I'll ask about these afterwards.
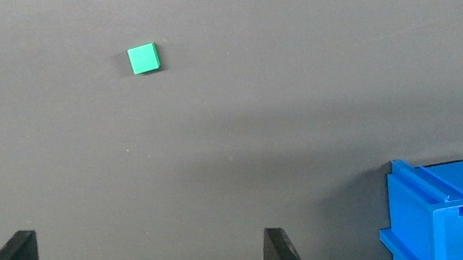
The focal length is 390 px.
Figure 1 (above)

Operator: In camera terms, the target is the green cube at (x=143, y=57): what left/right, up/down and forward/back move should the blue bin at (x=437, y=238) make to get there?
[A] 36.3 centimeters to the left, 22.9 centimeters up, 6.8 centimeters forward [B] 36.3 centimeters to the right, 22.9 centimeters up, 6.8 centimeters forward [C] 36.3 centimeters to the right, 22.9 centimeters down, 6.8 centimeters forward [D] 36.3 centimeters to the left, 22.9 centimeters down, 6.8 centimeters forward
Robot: [A] 36.3 centimeters to the left, 22.9 centimeters up, 6.8 centimeters forward
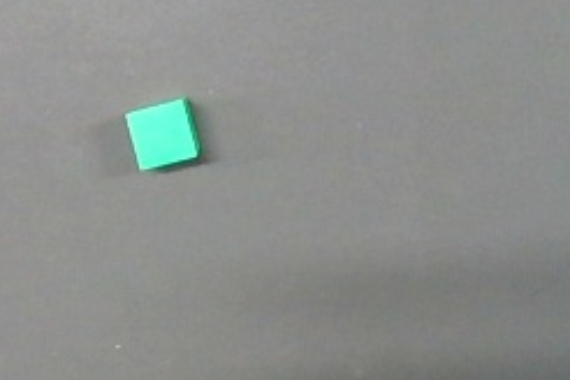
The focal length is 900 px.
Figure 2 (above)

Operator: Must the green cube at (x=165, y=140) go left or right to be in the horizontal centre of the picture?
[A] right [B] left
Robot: [A] right
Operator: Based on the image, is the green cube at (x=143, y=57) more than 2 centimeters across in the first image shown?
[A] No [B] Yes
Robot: [B] Yes
